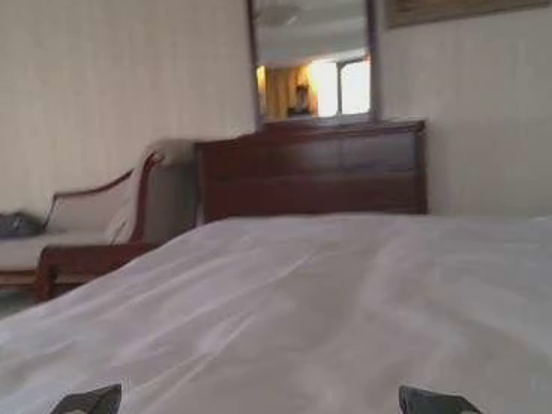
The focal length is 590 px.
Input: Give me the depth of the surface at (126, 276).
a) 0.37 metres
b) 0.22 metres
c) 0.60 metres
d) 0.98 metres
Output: d
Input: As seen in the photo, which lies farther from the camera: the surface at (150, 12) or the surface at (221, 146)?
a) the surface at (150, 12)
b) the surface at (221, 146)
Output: a
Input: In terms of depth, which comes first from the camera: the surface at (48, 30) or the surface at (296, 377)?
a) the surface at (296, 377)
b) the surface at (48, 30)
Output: a
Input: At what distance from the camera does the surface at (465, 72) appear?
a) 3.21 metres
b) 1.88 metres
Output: a
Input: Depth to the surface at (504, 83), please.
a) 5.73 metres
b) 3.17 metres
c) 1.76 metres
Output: b
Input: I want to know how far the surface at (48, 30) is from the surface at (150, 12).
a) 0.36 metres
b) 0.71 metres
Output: b
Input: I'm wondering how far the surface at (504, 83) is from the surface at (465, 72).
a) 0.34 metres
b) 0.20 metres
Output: b
